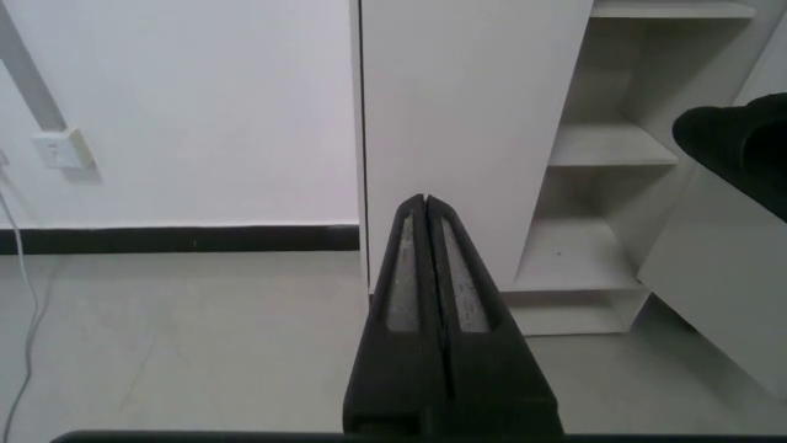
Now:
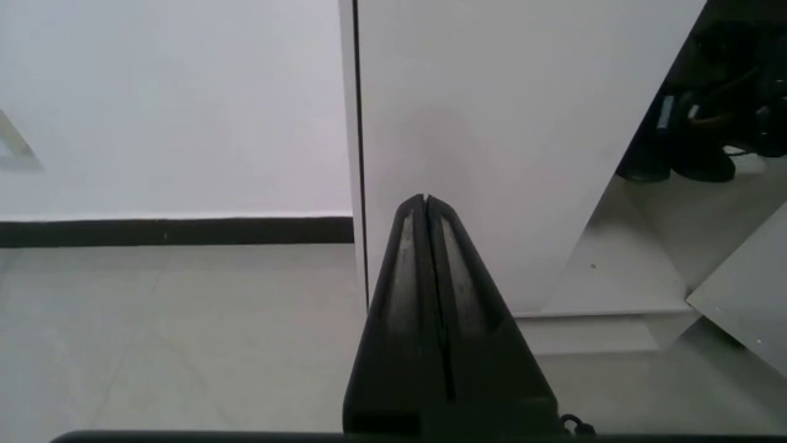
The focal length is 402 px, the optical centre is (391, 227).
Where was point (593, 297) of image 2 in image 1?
[555, 276]
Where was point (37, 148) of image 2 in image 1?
[101, 164]
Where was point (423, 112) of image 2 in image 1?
[408, 107]
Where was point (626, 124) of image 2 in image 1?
[548, 117]
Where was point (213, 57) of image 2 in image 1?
[250, 90]
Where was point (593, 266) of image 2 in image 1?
[555, 254]
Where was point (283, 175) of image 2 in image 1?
[298, 187]
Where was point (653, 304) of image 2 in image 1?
[605, 281]
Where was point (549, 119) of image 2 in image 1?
[493, 113]
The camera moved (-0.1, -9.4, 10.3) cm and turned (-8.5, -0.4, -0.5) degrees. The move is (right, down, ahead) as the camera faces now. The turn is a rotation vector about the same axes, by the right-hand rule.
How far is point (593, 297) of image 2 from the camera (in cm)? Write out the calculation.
Same point in image 1: (555, 276)
Lens distortion: small
Without the rotation = (555, 276) rotated by (8.5, 0.4, 0.5) degrees = (557, 218)
Shift in y = 218 - 297 = -79 px
Pixels from centre = 218 - 227 = -9 px
Depth = (focal length * move down - pixels from centre * move ahead) / shift = (402 * (-9.4) - (-9) * 10.3) / (-79) = (-3778.8 - (-92.7)) / (-79) = -3686.1 / (-79) = 46.7 cm
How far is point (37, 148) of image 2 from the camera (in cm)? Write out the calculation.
Same point in image 1: (101, 164)
Lens distortion: small
Without the rotation = (101, 164) rotated by (8.5, 0.4, 0.5) degrees = (96, 99)
Shift in x = 96 - 37 = 59 px
Pixels from centre = 96 - 391 = -295 px
Depth = (focal length * move right - pixels from centre * move ahead) / shift = (402 * (-0.1) - (-295) * 10.3) / 59 = (-40.2 - (-3038.5)) / 59 = 2998.3 / 59 = 50.8 cm
